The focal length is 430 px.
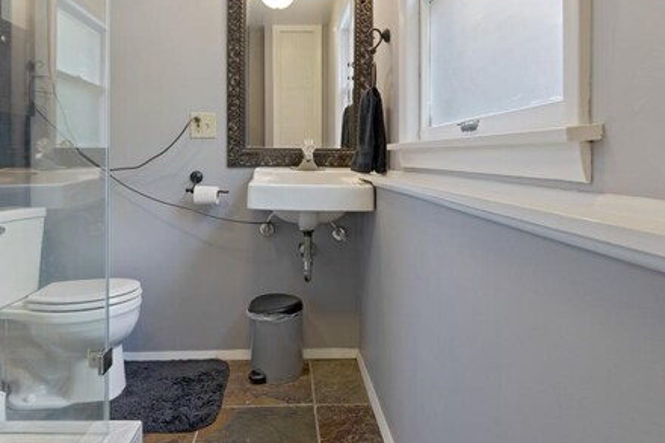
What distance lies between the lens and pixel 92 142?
1623 mm

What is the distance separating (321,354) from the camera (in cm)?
215

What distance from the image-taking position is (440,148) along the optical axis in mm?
1097

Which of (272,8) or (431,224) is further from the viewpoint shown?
(272,8)

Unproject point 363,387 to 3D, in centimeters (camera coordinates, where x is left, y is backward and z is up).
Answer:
(-12, -191, -70)

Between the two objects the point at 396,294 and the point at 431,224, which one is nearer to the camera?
the point at 431,224

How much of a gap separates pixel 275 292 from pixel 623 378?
170 cm

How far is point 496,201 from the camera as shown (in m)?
0.72

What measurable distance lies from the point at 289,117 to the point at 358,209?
0.64 m

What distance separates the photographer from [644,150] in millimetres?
479

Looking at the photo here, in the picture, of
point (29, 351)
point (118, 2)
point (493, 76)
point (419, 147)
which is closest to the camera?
point (493, 76)

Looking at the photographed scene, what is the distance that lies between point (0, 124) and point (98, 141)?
0.36 metres

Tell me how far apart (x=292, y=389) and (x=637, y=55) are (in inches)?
67.4

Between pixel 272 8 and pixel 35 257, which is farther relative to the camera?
pixel 272 8

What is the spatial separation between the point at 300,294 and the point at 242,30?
1.28m

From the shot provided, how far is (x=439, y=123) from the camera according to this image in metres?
1.32

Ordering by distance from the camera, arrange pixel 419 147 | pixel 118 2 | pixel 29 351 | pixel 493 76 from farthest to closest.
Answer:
pixel 118 2, pixel 29 351, pixel 419 147, pixel 493 76

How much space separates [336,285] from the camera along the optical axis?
84.0 inches

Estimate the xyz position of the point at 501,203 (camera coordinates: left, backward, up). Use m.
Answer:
(-0.26, -0.70, 0.03)

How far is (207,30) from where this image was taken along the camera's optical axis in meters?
1.91

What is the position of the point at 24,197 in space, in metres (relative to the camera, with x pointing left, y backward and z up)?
(1.19, -1.52, 0.09)

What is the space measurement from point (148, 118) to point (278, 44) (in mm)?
712

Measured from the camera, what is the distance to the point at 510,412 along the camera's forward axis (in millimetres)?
735
